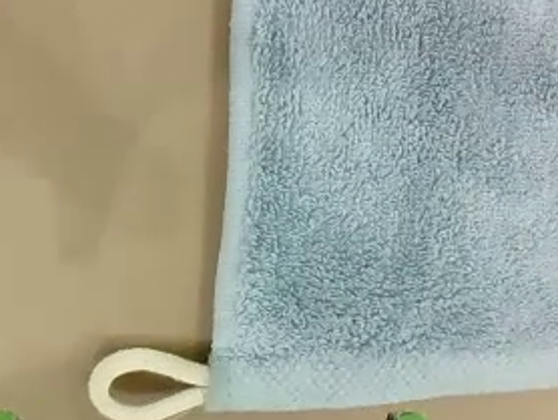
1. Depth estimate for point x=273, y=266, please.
approximately 183 mm
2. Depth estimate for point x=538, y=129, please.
approximately 186 mm
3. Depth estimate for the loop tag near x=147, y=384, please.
approximately 189 mm
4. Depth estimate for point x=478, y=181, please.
approximately 187 mm
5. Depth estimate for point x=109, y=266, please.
approximately 174 mm
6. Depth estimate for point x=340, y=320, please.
approximately 193 mm
